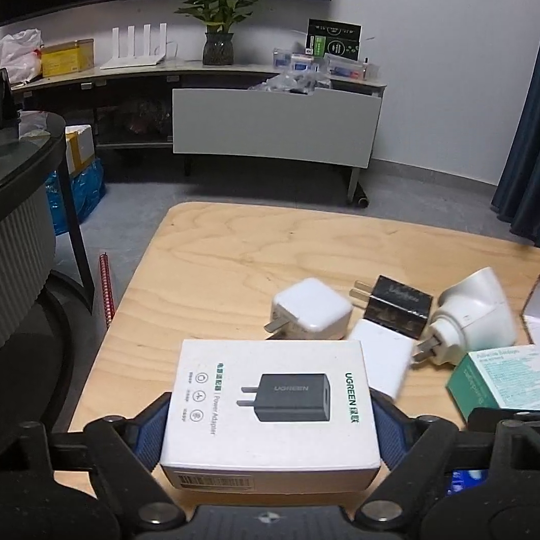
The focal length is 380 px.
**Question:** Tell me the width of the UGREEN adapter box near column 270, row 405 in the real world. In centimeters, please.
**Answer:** 7.2 centimetres.

